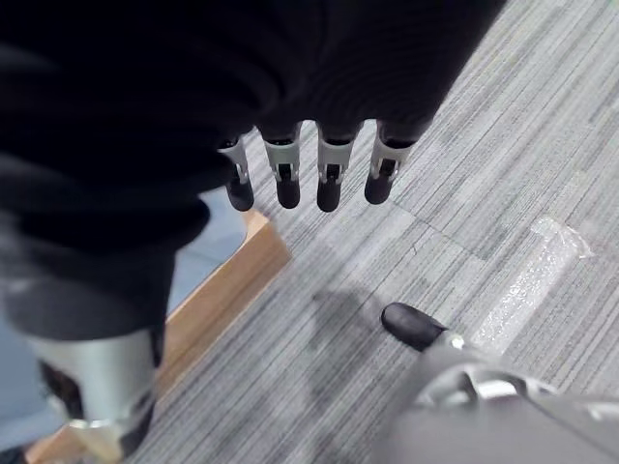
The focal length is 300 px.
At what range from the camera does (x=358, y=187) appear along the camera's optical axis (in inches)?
26.03

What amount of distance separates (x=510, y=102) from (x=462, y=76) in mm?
121

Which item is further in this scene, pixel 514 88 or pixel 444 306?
pixel 514 88

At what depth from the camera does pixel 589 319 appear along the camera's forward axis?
494 millimetres

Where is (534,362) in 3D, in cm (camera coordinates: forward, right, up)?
(48.9, 38.3, -18.6)

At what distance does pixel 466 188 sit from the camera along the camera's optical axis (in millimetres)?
613

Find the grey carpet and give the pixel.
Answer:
(504,174)

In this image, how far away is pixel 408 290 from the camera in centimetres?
56.7

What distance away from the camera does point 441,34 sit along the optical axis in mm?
67

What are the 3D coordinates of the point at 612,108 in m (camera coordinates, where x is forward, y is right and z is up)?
(0.615, 0.653, 0.284)

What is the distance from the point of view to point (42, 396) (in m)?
0.37

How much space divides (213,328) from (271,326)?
0.356 feet

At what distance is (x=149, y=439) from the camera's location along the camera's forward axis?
55.5cm

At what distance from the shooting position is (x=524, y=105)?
0.65 m

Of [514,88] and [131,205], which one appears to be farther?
[514,88]

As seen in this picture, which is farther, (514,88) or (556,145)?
(514,88)

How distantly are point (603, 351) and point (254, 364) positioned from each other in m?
0.57

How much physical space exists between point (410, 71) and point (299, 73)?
0.106ft
